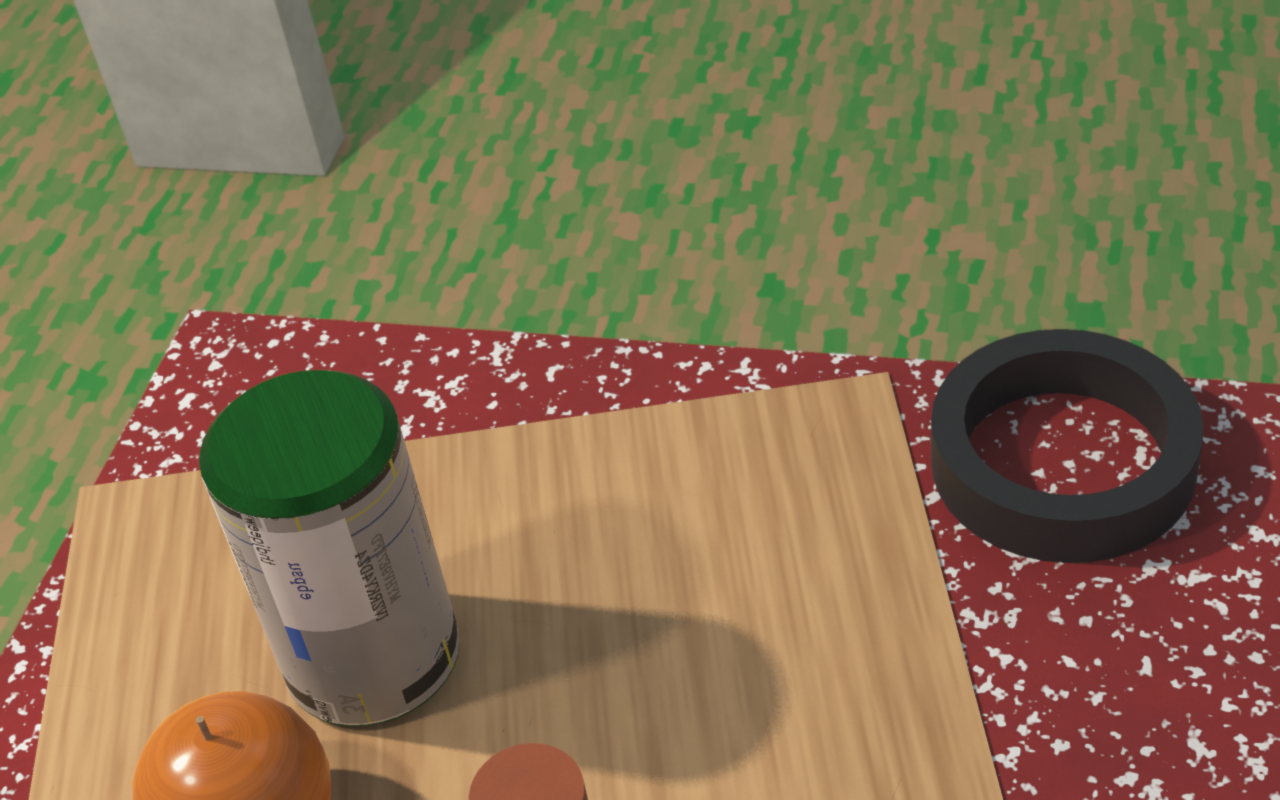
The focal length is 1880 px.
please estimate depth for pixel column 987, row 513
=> 0.696 m
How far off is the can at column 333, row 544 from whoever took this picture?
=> 0.604 m
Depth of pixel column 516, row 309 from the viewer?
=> 2.212 m
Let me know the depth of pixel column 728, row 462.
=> 0.748 m
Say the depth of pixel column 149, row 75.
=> 2.369 m
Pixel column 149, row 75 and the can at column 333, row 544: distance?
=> 1.895 m
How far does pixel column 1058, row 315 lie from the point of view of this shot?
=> 2.106 m
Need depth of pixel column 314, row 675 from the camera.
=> 0.654 m
